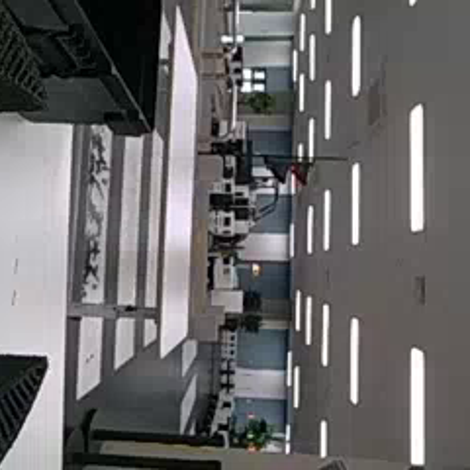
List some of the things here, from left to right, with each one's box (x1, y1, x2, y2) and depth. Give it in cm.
1. rectangular ceiling light: [349, 317, 360, 405]; 651.1 cm
2. rectangular ceiling light: [351, 163, 360, 247]; 673.3 cm
3. rectangular ceiling light: [351, 16, 362, 98]; 686.0 cm
4. rectangular ceiling light: [409, 104, 425, 233]; 425.6 cm
5. rectangular ceiling light: [409, 349, 425, 466]; 405.9 cm

